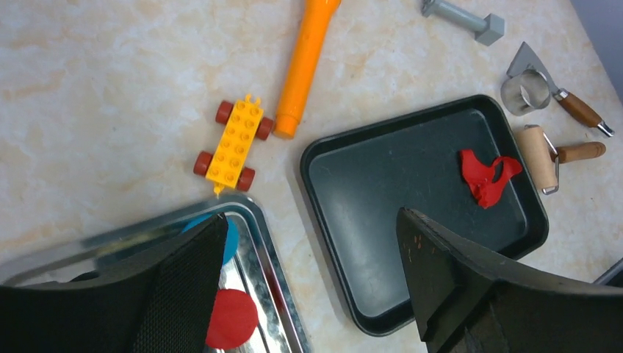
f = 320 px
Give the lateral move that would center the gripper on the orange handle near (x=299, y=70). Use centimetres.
left: 2.1 cm
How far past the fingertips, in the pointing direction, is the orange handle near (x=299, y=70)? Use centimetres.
26.2 cm
